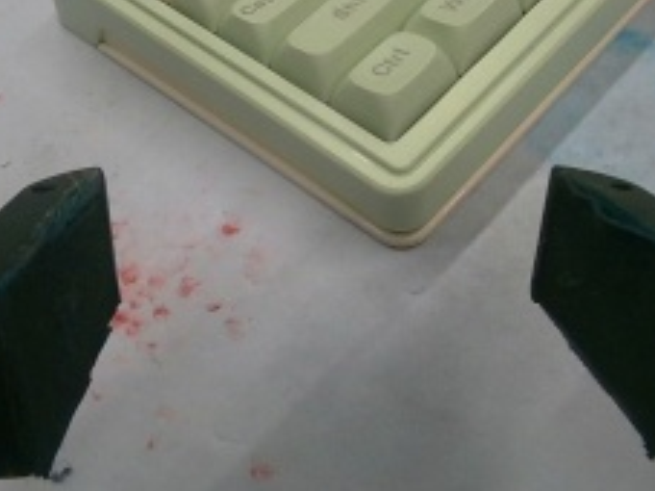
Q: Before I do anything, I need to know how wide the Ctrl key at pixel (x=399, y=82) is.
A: 0.9 in
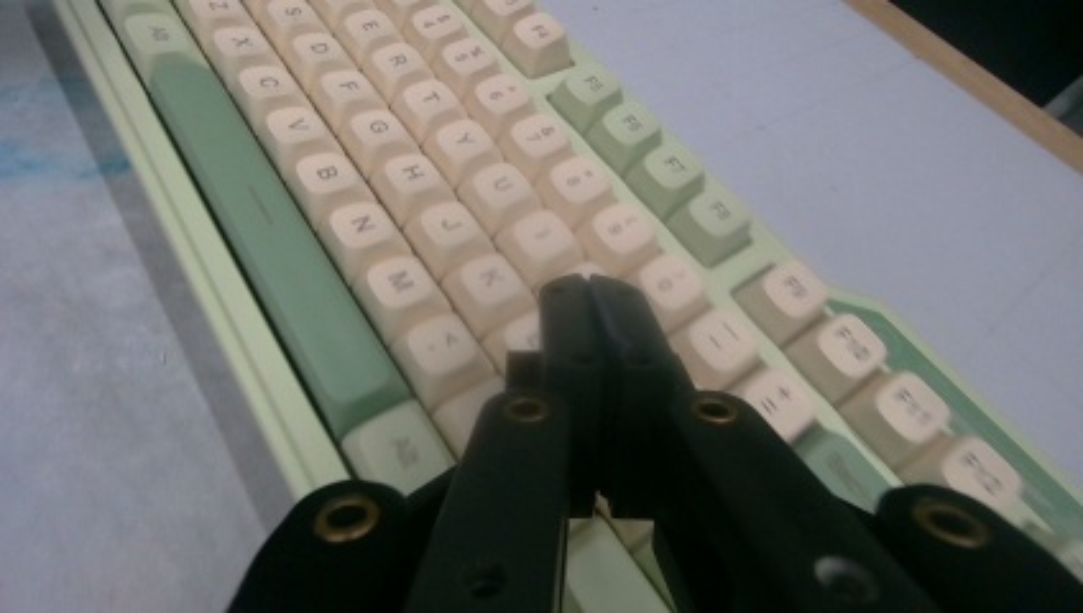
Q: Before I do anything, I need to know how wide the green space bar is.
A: 0.7 in
